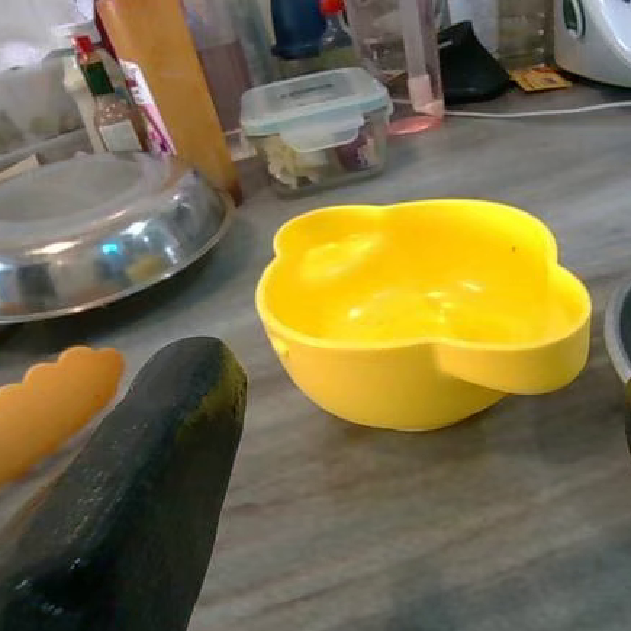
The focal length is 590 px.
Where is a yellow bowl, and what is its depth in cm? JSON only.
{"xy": [422, 312], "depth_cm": 25.3}
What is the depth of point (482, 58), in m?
0.585
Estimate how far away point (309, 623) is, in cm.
16.2
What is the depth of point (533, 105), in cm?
55.1
